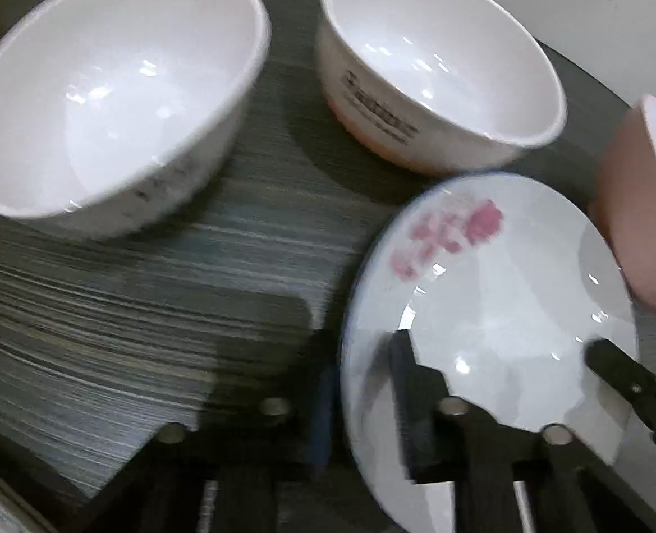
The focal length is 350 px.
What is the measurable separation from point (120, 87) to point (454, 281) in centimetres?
17.8

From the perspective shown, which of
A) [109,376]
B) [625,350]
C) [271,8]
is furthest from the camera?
[271,8]

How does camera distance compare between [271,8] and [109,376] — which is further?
[271,8]

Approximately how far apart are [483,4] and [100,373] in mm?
241

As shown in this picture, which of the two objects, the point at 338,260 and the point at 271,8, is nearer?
the point at 338,260

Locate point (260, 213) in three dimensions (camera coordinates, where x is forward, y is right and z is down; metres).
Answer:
(0.136, -0.027, -0.021)

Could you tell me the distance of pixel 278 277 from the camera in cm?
13.1

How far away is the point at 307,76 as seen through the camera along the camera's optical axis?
16.0 cm

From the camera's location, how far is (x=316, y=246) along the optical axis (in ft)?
0.453

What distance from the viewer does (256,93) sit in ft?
0.492

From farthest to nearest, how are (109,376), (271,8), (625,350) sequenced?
(271,8) → (625,350) → (109,376)

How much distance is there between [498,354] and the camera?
135 millimetres

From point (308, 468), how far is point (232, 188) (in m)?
0.109

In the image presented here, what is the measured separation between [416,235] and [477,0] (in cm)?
13.2

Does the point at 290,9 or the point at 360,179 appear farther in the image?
the point at 290,9

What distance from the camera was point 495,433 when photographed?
6.5cm

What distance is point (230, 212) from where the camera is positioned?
134 mm

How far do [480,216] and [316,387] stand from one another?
0.325 ft

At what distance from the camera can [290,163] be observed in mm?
145

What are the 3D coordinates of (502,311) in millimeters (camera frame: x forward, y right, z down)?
(138, 76, 21)

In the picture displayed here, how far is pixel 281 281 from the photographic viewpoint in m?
0.131

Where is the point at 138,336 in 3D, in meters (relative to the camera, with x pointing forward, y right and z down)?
(0.114, -0.071, 0.026)

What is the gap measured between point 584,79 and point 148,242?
40.1cm
